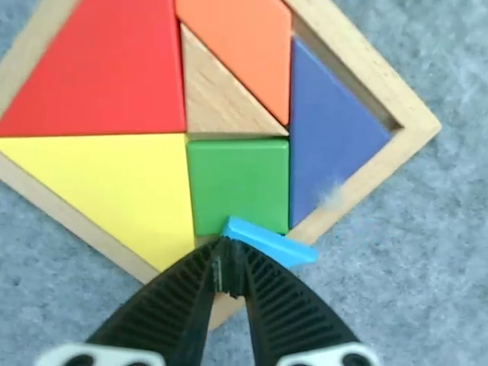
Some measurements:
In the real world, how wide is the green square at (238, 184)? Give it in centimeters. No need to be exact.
3 centimeters

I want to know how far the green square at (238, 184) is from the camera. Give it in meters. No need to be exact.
0.12 meters

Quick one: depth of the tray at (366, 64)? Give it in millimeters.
100 millimeters

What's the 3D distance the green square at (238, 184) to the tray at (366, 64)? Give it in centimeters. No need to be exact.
5 centimeters

